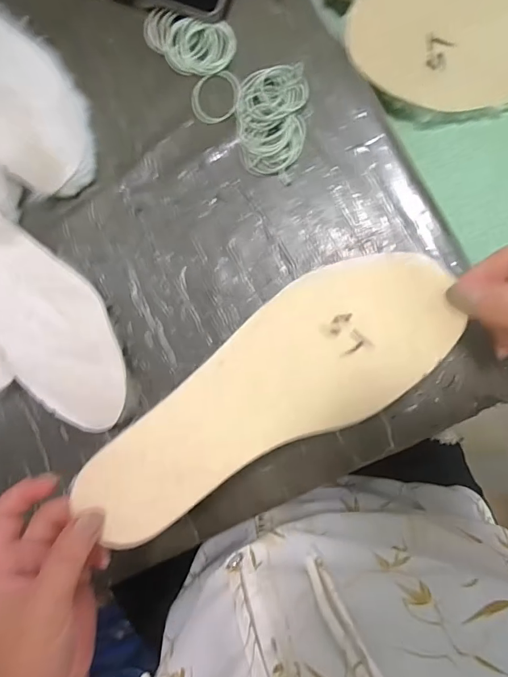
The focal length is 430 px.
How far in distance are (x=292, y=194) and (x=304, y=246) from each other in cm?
4.4

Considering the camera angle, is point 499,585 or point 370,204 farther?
point 370,204

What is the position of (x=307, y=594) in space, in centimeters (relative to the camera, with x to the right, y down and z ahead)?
(3.0, 14.5, 24.3)

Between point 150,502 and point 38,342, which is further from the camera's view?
point 38,342

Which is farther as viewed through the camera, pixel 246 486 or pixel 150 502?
pixel 246 486

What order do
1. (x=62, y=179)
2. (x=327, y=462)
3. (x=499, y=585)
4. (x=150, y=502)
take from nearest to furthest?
(x=499, y=585) → (x=150, y=502) → (x=327, y=462) → (x=62, y=179)

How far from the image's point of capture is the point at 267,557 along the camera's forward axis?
0.896ft

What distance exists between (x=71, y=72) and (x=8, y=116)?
6.8cm

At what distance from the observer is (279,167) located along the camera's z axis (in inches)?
13.91

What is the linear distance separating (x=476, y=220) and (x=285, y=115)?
0.191m

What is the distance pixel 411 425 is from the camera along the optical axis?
1.109 ft

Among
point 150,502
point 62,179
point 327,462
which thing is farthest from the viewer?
point 62,179

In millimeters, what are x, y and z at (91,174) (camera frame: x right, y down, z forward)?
(-146, -147, 386)

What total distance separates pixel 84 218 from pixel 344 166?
0.765ft

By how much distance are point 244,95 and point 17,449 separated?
37.4cm

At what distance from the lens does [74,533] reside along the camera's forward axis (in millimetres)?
259

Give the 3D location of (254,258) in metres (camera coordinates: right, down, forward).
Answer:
(0.001, -0.068, 0.362)

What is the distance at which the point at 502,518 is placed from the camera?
33.64 inches

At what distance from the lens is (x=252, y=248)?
0.363 metres

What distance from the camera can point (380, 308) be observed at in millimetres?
266

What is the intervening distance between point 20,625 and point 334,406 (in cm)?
22.1

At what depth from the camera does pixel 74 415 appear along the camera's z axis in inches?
14.61

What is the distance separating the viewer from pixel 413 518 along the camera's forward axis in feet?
1.052
